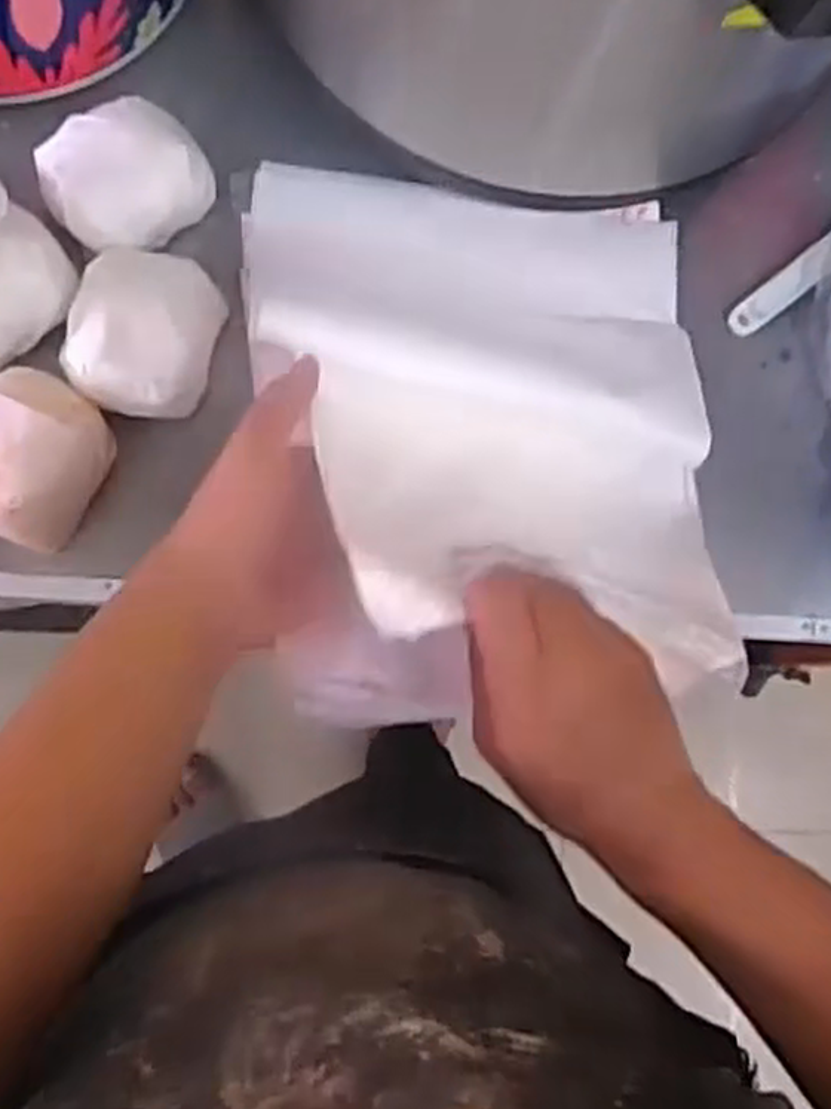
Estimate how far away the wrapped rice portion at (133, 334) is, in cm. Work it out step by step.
Opposite edges: (66, 320), (228, 319)
Actual size ~ 8.6 cm
Apparent size = sqrt((228 - 66)**2 + (320 - 319)**2) = 162 px
Focal length ~ 1100 px
Depth = focal length * actual size / apparent size = 1100 * 8.6 / 162 = 58.4 cm
